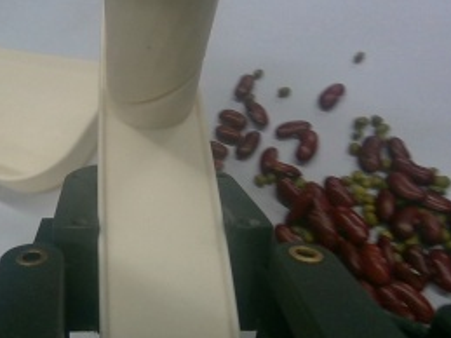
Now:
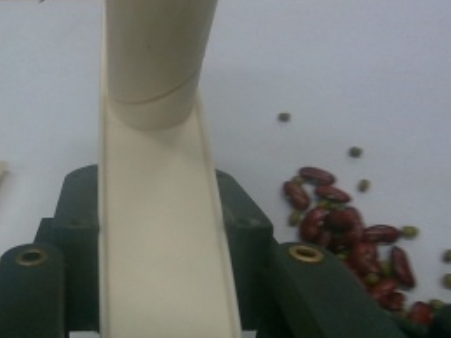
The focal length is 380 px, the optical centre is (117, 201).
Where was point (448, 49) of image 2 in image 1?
out of view
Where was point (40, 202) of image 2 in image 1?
hidden
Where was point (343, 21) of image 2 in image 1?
out of view
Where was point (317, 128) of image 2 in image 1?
out of view
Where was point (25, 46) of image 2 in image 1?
out of view
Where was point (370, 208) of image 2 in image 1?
out of view
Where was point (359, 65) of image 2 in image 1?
out of view
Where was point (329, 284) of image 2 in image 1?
on the gripper
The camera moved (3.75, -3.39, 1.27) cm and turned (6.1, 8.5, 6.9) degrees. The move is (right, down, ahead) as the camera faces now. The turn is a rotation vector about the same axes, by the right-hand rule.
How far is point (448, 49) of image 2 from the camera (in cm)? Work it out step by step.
Same point in image 1: out of view, so can't triangulate
Depth ≈ 19.2 cm
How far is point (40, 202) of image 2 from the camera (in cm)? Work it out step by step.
Same point in image 1: hidden, so can't triangulate
Depth ≈ 20.2 cm
